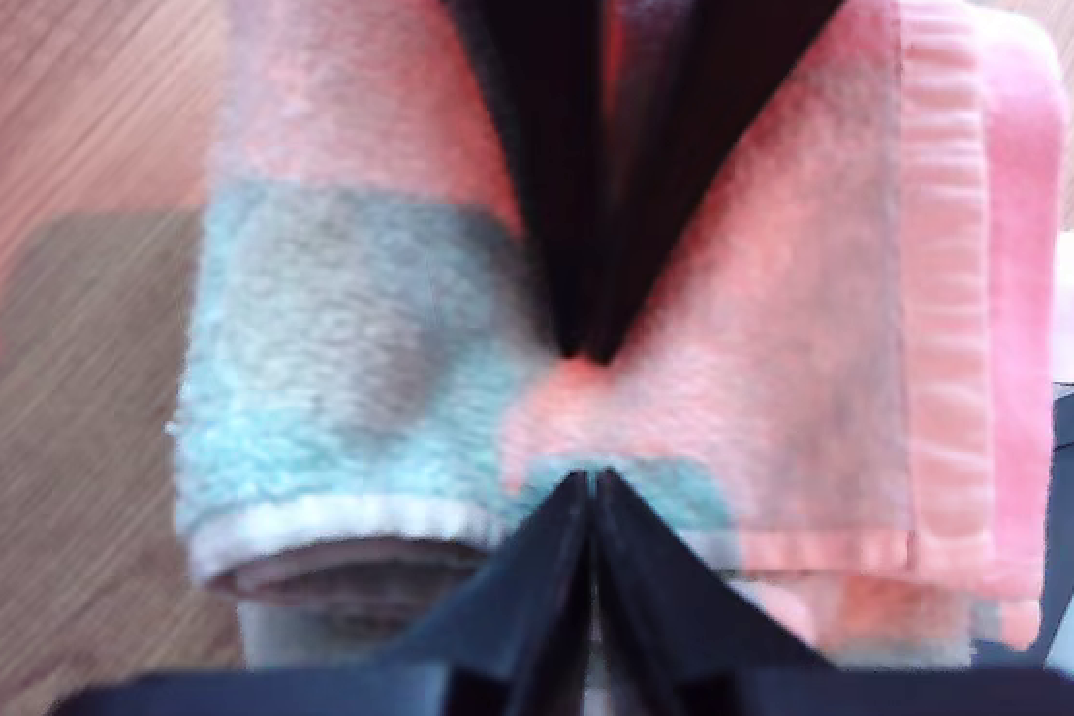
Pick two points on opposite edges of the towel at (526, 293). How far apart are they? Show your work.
Physical size ≈ 12.4 cm
Endpoints: (201, 252), (1024, 357)
Size in the image = √((1024 - 201)² + (357 - 252)²) = 830 px
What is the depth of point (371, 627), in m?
0.119
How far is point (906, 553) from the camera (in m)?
0.127
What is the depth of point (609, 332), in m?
0.131
